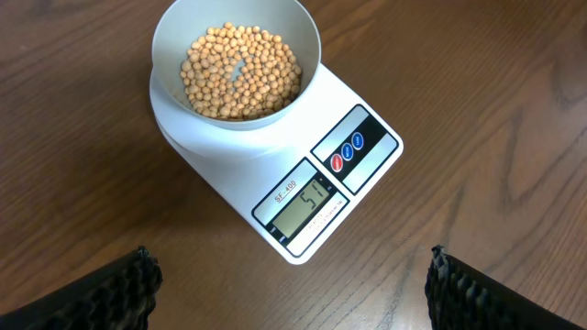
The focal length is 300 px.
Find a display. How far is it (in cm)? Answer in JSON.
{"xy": [306, 203], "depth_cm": 25.3}
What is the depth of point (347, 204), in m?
0.259
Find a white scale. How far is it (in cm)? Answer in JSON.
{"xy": [294, 170], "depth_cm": 25.7}
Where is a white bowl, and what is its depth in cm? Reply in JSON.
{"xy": [282, 17], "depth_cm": 24.2}
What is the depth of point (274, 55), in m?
0.255
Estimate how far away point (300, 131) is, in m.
0.264
